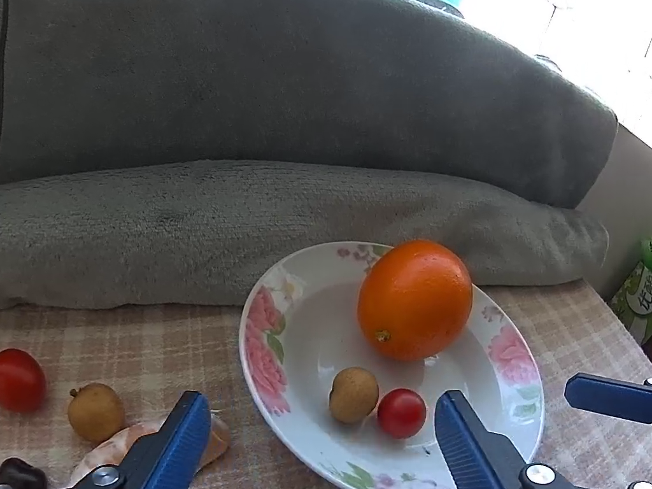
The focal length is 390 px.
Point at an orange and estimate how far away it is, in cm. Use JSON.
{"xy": [417, 291], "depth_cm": 19.8}
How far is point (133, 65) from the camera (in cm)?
16.3
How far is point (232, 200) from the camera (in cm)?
21.1
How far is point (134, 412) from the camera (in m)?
0.171
